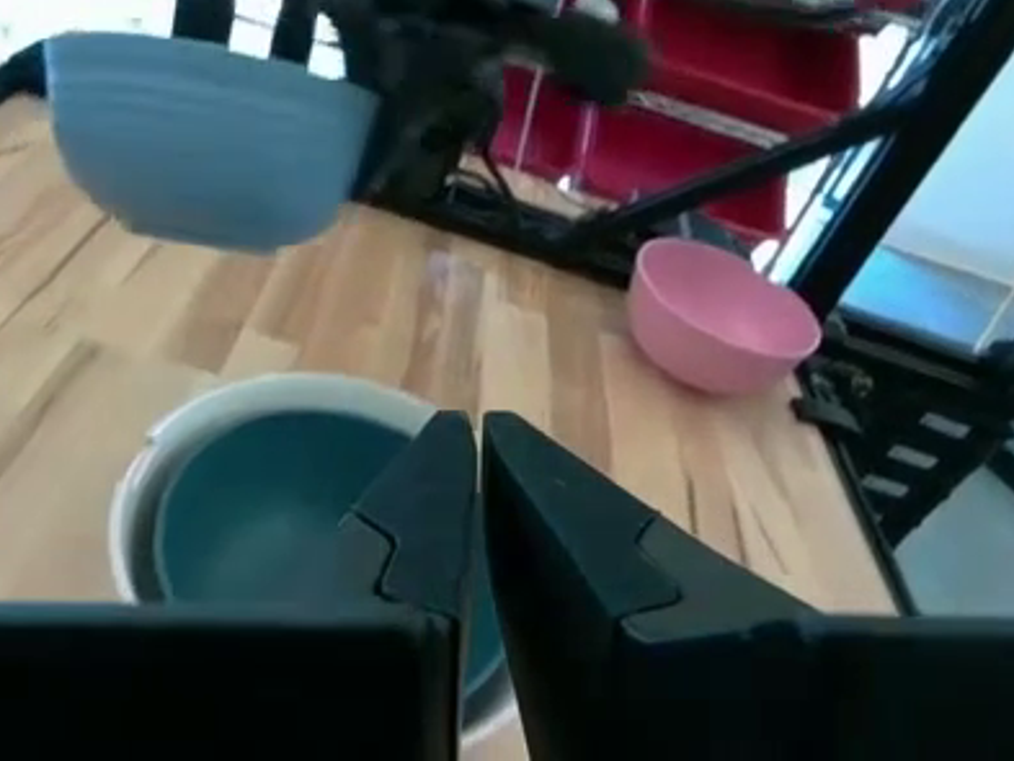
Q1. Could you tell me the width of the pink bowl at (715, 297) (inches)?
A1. I'd put it at 5 in.

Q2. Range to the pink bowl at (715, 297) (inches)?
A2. The pink bowl at (715, 297) sits about 28 in away.

